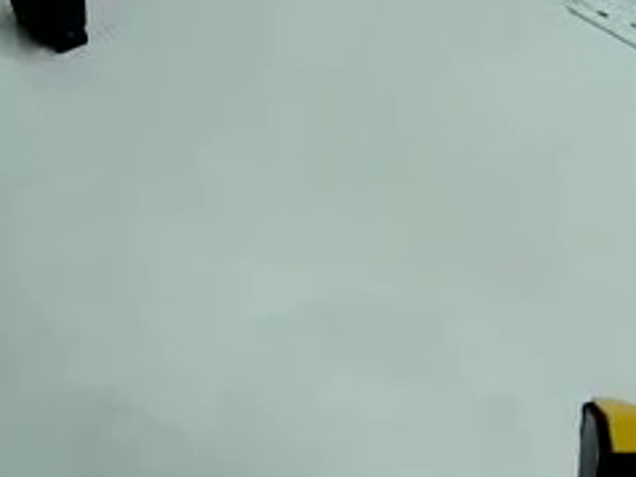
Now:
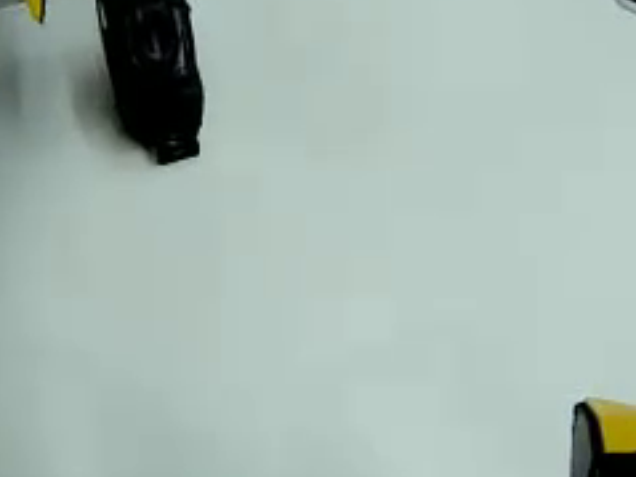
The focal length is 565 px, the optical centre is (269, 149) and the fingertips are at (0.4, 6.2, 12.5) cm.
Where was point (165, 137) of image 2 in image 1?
[61, 34]
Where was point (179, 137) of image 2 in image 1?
[74, 29]
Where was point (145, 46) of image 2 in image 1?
out of view
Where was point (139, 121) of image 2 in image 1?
[41, 27]
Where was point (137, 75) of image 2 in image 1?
out of view
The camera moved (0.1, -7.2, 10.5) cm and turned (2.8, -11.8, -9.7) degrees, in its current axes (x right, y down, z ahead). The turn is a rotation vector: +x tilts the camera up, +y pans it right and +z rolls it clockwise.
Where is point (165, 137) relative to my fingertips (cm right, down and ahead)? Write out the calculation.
Same point in image 1: (61, 34)
Lens distortion: too large to triangulate
Depth by eye ≈ 29.5 cm
Right of the camera = (x - centre x) · depth / focal length = (165 - 269) · 29.5 / 565 = -5.4 cm
Down from the camera = (y - centre y) · depth / focal length = (137 - 149) · 29.5 / 565 = -0.6 cm
Offset = (right, down, depth) - fingertips = (-5.4, -0.6, 29.5) - (0.4, 6.2, 12.5) = (-5.8, -6.8, 17.0) cm
If I closed now, would that point be between the fingertips? no
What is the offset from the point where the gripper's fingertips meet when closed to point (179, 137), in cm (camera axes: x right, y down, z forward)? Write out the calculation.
Same point in image 1: (74, 29)
Lens distortion: too large to triangulate
Depth by eye ≈ 29.6 cm
Right of the camera = (x - centre x) · depth / focal length = (179 - 269) · 29.6 / 565 = -4.7 cm
Down from the camera = (y - centre y) · depth / focal length = (137 - 149) · 29.6 / 565 = -0.6 cm
Offset = (right, down, depth) - fingertips = (-4.7, -0.6, 29.6) - (0.4, 6.2, 12.5) = (-5.1, -6.8, 17.1) cm
If I closed now, would that point be between the fingertips? no
